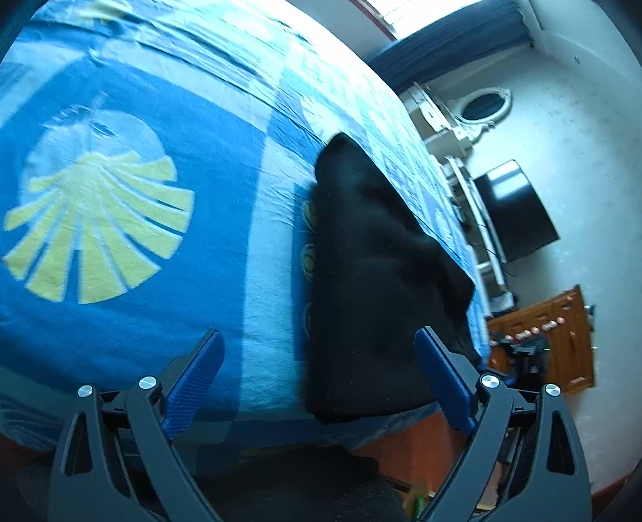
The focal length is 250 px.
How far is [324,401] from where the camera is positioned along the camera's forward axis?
5.09 inches

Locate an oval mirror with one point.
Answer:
(485, 107)

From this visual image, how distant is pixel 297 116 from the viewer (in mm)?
281

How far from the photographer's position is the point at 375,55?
2.115 meters

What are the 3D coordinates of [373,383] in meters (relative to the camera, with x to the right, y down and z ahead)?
(0.034, 0.079, 0.147)

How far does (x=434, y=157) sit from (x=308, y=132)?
2.252m

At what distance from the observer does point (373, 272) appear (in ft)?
0.620

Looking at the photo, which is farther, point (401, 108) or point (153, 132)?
point (401, 108)

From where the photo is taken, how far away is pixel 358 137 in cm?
41.7

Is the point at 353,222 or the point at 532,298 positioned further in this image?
the point at 532,298

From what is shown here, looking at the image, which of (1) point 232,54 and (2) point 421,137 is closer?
(1) point 232,54

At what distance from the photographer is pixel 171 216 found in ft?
0.423

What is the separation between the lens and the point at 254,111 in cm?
22.3

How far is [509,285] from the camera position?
1.518 meters

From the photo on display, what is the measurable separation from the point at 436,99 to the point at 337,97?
9.472 ft

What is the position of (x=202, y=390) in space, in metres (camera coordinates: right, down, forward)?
(-0.048, 0.052, 0.084)

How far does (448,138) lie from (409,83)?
1130 millimetres

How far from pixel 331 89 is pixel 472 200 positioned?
67.03 inches

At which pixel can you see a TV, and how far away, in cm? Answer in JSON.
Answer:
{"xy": [514, 210], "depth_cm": 150.2}
